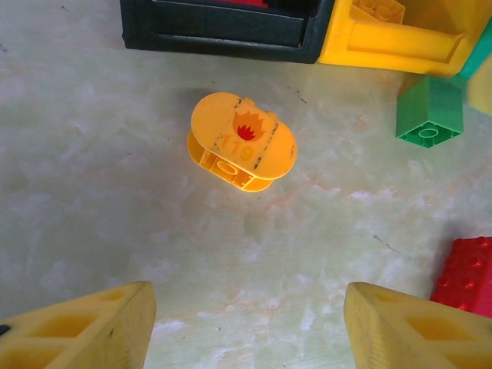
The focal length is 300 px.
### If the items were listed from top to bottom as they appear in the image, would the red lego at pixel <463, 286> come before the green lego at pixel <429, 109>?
no

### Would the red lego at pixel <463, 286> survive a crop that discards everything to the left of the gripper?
yes

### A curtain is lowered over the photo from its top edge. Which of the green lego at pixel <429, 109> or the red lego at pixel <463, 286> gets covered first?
the green lego

